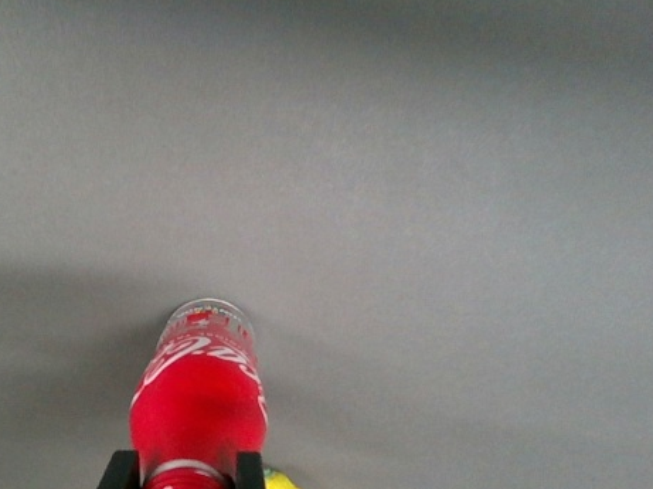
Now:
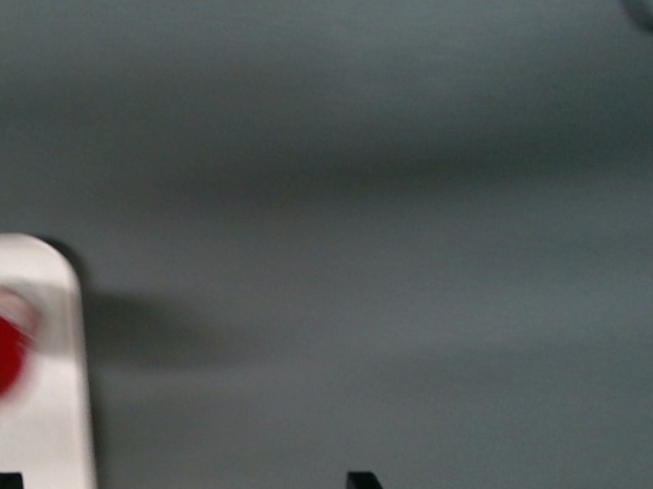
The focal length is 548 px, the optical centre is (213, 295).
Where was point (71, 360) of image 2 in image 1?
out of view
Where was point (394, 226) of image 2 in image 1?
[29, 29]
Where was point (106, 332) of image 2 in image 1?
out of view
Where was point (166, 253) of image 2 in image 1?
out of view
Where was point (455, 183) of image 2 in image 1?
out of view
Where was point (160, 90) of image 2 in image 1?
out of view
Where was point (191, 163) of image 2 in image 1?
out of view
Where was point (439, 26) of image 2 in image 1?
out of view
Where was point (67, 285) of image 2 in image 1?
out of view
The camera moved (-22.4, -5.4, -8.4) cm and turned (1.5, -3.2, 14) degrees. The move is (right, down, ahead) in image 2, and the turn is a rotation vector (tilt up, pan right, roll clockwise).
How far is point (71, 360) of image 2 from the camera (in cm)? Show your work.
In image 1: out of view, so can't triangulate
Depth ≈ 37.4 cm
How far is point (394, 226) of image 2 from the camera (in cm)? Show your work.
In image 1: (29, 29)
Lens distortion: small
With the camera's turn undone = (29, 29) rotated by (-1.5, 3.2, -14) degrees = (9, 98)
Parallax in x = 9 − 394 = -385 px
Pixels from centre = 9 − 213 = -204 px
Depth = (focal length × move right − pixels from centre × move ahead) / parallax = (548 × (-22.4) − (-204) × (-8.4)) / (-385) = (-12275.2 − 1713.6) / (-385) = -13988.8 / (-385) = 36.3 cm
